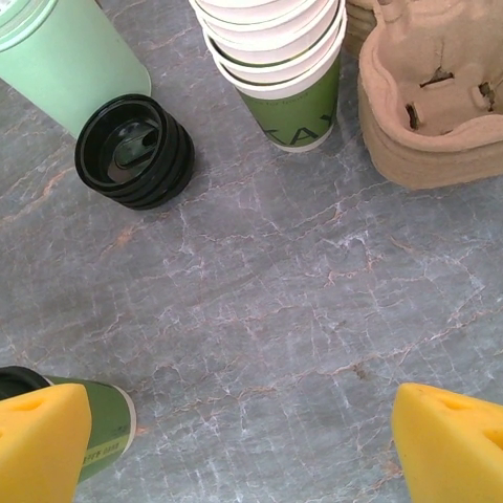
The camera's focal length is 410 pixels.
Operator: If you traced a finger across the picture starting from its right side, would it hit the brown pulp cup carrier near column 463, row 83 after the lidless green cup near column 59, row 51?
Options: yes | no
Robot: no
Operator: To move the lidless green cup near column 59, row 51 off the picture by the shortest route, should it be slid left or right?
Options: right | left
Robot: left
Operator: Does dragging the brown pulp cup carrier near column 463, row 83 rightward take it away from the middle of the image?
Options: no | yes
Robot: yes
